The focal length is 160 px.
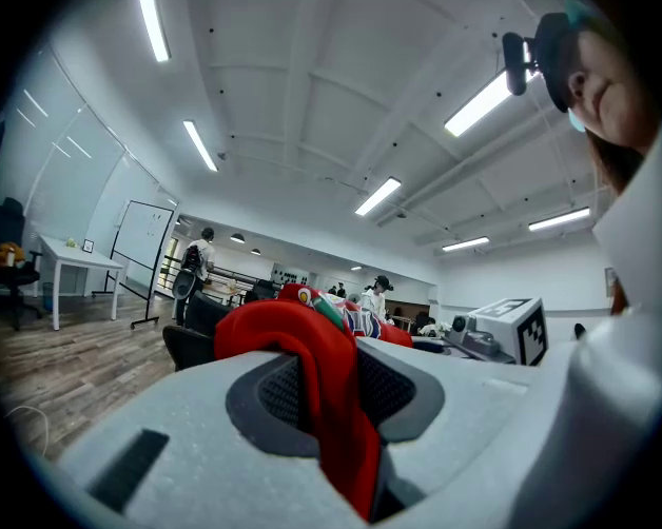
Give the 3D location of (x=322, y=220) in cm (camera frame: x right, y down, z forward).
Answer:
(-25.1, -122.5, 433.9)

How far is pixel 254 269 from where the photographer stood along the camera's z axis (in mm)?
6630

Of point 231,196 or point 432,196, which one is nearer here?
point 432,196

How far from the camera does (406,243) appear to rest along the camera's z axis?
5.054 metres

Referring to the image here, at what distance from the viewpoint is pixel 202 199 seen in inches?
136.42

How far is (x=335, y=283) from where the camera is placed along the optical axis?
629.7 cm

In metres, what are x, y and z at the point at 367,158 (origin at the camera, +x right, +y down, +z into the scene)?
(0.693, -2.026, 2.658)

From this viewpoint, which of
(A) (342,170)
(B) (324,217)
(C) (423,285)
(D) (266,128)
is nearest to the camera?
(D) (266,128)

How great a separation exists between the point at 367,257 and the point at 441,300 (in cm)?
337.0

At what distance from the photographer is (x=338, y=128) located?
7.467 feet

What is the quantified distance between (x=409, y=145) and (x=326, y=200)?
267.9cm

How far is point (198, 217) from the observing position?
341.7cm

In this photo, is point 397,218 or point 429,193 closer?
point 429,193

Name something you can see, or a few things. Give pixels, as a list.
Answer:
- red cloth (327,384)

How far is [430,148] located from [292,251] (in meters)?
5.248

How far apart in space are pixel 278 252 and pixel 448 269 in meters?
6.436

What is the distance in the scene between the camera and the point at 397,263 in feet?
16.044

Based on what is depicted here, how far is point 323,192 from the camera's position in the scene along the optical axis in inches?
165.18
